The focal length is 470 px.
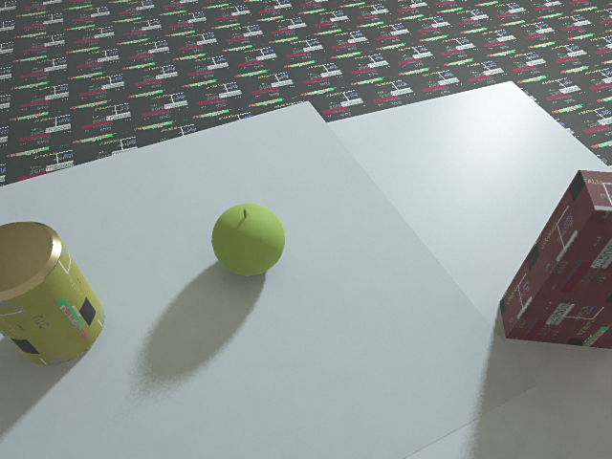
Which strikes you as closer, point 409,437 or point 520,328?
point 409,437

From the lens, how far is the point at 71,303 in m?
0.374

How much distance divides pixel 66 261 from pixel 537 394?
39.4cm

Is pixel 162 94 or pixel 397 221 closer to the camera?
pixel 397 221

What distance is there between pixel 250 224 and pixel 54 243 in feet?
0.514

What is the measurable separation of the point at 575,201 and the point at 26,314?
1.299 ft

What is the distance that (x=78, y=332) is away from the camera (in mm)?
395

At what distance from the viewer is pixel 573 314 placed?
0.385 metres

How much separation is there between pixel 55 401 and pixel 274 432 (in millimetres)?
182

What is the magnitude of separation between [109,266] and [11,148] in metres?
1.513

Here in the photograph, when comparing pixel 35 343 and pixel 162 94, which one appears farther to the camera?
pixel 162 94

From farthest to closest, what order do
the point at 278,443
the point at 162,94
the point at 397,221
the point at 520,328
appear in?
the point at 162,94, the point at 397,221, the point at 520,328, the point at 278,443

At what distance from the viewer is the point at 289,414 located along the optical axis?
1.255 ft

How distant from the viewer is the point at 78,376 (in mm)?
403

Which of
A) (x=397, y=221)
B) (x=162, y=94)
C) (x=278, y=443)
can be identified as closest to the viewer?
(x=278, y=443)

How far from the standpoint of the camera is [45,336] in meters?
0.372

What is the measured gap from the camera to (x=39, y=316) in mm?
355

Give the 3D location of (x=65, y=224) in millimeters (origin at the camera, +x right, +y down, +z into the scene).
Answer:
(-260, -6, 512)

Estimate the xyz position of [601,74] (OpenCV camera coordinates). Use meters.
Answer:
(1.251, -0.659, 2.010)

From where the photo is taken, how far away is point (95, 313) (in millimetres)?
412

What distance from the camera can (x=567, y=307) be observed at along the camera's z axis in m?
0.379

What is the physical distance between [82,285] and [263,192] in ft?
0.730

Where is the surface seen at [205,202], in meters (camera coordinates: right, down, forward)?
(-0.114, -0.031, 0.534)
